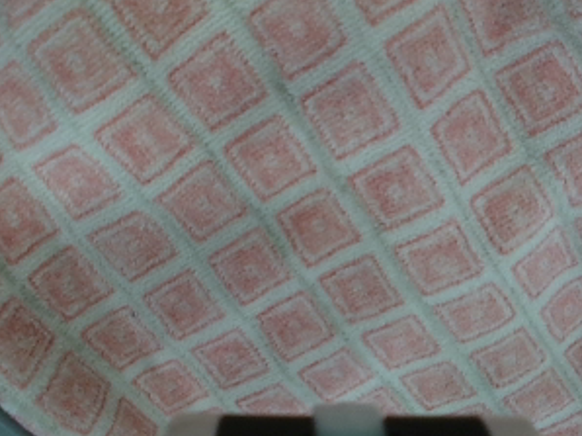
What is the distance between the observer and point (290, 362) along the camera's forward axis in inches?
6.87

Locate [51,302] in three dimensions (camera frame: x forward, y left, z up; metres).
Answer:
(0.164, 0.065, -0.023)

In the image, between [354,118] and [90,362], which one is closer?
[354,118]

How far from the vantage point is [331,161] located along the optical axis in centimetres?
14.5

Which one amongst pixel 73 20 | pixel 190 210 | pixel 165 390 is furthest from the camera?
pixel 165 390

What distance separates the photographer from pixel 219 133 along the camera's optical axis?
5.74 inches

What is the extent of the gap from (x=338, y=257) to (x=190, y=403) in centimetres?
6.9

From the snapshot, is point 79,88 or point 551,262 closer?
point 79,88

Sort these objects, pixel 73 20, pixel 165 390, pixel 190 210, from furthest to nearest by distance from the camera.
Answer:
pixel 165 390, pixel 190 210, pixel 73 20

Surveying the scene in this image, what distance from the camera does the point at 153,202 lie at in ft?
0.500

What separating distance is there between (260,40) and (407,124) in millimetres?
39

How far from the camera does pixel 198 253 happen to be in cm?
16.0

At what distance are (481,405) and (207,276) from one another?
94 millimetres

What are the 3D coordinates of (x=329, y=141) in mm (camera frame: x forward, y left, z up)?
(142, -9, 18)

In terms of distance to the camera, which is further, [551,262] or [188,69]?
[551,262]

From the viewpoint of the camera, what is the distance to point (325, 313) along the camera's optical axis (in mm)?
166

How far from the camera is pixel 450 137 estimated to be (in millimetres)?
143

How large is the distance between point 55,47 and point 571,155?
122 mm

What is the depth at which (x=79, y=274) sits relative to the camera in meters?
0.163

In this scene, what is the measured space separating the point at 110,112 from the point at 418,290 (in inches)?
3.54

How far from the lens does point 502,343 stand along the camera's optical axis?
0.171 metres

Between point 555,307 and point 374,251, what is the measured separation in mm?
57

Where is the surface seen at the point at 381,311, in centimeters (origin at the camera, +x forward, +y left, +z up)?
(16.5, -2.5, -2.6)
